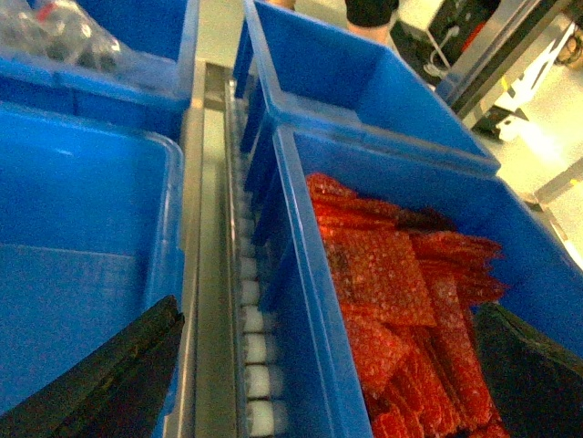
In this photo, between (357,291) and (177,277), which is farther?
(357,291)

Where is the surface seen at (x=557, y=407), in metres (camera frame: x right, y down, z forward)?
(0.051, 0.036, 0.072)

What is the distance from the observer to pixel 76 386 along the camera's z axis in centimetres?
6.6

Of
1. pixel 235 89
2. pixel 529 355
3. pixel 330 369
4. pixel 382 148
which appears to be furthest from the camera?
pixel 235 89

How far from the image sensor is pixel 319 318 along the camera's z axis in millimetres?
237

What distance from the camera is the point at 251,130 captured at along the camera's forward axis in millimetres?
576

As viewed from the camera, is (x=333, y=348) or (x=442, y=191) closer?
(x=333, y=348)

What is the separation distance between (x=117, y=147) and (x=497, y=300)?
0.480 metres

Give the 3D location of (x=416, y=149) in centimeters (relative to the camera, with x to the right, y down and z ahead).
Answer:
(15.5, -10.3, 48.0)

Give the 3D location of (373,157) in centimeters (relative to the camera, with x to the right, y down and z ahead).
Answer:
(9.3, -8.8, 45.8)

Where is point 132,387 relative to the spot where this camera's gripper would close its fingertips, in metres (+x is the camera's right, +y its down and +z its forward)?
(-0.043, 0.010, -0.027)

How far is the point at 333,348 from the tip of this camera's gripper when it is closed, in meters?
0.132

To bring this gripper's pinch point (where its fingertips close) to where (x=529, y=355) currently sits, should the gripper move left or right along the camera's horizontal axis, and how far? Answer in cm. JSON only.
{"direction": "right", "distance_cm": 4.1}

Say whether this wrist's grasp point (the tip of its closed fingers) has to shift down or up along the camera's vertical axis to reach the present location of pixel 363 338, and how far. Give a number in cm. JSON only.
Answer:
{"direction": "down", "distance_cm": 7.8}

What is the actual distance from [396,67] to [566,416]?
0.861m

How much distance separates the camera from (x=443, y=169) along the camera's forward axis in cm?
50.1

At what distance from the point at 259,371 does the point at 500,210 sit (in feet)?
1.371

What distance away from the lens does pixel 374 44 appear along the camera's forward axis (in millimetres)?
841

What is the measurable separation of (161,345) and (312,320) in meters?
0.164

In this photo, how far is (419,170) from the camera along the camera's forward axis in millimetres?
492

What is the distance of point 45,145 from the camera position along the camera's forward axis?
29.6 centimetres

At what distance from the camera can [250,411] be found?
31.7 centimetres

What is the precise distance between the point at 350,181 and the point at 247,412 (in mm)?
297

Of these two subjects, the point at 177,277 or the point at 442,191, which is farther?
the point at 442,191

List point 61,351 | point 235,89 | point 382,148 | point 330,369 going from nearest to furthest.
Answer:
point 330,369 → point 61,351 → point 382,148 → point 235,89

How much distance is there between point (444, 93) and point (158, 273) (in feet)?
2.422

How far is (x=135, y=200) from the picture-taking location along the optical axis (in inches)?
13.72
